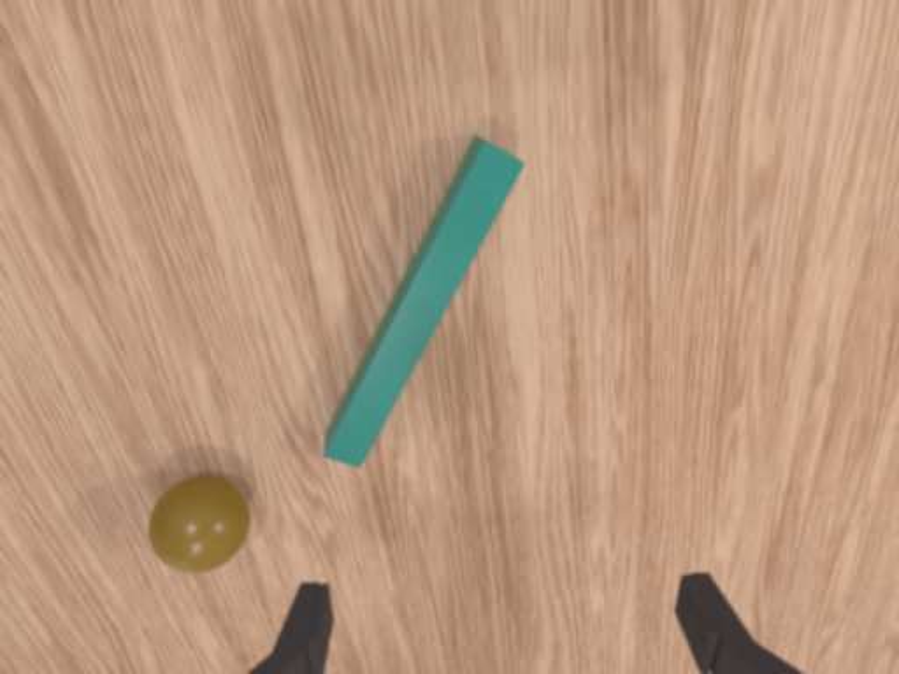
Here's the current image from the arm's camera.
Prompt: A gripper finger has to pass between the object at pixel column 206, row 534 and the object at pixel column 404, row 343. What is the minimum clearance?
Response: 4.2 centimeters

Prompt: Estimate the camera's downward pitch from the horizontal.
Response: 62 degrees

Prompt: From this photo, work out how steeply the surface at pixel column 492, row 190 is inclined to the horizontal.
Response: 0 degrees

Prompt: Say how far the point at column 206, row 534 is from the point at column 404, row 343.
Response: 11.6 centimeters

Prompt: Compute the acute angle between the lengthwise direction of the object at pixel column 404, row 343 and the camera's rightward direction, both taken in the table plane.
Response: 62 degrees

